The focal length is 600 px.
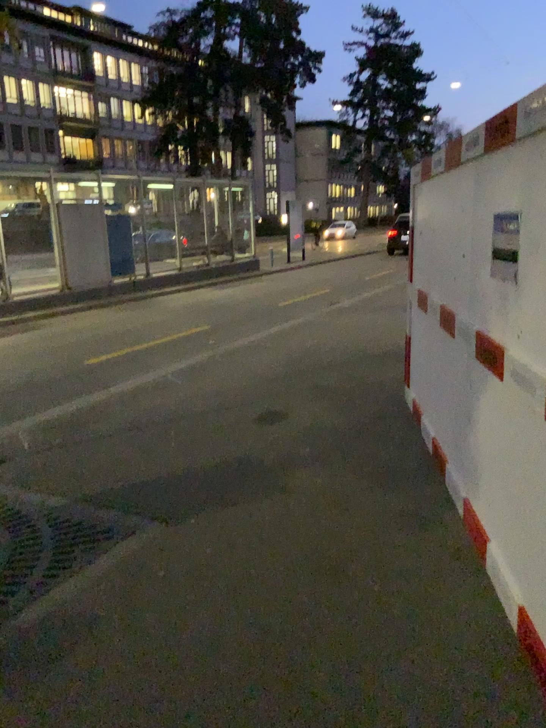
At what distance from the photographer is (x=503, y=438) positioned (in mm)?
2646

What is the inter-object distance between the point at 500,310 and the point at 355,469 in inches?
74.2

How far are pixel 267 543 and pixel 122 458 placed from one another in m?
1.69

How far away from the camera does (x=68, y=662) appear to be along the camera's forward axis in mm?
2420

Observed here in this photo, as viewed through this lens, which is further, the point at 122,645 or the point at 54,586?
the point at 54,586

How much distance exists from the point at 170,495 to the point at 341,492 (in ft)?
3.61

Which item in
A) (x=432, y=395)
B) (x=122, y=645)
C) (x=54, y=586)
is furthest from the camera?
(x=432, y=395)

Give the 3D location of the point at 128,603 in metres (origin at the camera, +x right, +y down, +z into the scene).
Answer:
(-0.67, 1.14, 2.80)

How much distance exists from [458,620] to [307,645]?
66 centimetres

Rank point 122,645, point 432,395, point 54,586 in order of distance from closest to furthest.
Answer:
1. point 122,645
2. point 54,586
3. point 432,395

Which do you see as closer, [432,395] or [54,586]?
[54,586]

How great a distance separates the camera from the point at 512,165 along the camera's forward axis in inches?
95.0

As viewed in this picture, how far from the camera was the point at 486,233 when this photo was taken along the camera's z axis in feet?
9.06

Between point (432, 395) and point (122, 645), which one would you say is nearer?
point (122, 645)

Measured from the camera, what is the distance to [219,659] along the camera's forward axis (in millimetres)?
2408

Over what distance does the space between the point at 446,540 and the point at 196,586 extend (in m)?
1.33

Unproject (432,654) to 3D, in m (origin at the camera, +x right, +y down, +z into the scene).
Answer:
(0.63, 1.17, 2.38)

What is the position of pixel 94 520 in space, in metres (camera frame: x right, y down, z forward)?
(-1.07, 0.99, 3.62)

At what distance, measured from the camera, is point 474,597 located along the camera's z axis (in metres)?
2.72

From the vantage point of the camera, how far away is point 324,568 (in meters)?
3.00

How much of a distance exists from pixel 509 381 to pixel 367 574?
1.16 metres

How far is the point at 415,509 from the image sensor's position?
3.57m

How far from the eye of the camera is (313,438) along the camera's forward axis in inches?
189
